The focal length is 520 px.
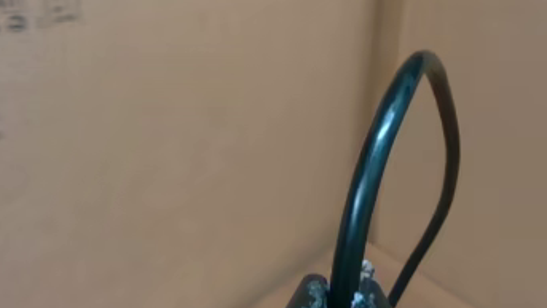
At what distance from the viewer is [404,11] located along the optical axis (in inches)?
30.08

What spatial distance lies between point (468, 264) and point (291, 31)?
47.8 centimetres

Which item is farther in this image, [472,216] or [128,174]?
[472,216]

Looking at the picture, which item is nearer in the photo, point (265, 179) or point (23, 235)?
point (23, 235)

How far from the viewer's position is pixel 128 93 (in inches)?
23.28

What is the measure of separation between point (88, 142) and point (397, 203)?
1.771 ft

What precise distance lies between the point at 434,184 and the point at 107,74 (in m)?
0.528

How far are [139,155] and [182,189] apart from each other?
0.087 meters

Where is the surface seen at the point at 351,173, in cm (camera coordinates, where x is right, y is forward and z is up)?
(14.9, 97.4, -3.6)

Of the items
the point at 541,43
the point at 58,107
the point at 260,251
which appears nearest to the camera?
the point at 58,107

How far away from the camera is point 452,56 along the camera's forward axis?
72.7cm

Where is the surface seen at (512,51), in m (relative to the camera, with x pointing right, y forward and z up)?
(0.321, 0.653, 0.136)

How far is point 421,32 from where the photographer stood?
0.755 m

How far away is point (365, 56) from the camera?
85.9cm

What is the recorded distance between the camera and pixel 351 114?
90.1 cm

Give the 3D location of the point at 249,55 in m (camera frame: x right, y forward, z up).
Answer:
(-0.029, 0.686, 0.130)

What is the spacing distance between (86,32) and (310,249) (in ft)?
1.945

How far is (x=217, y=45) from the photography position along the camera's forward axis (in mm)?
644

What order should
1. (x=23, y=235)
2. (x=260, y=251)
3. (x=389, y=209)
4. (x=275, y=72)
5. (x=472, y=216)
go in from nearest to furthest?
(x=23, y=235) → (x=275, y=72) → (x=472, y=216) → (x=260, y=251) → (x=389, y=209)

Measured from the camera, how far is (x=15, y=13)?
1.575ft

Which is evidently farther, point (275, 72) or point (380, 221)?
point (380, 221)

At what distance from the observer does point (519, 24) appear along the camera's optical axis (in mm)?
634

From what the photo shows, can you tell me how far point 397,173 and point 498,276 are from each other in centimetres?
23.4
